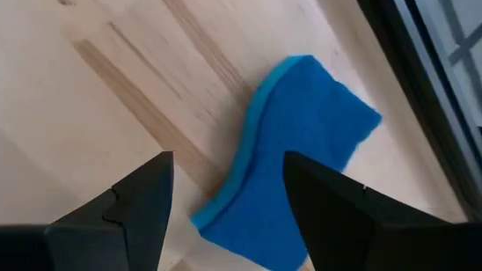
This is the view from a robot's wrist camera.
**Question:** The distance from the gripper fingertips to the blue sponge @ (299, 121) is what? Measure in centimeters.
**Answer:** roughly 4.8 cm

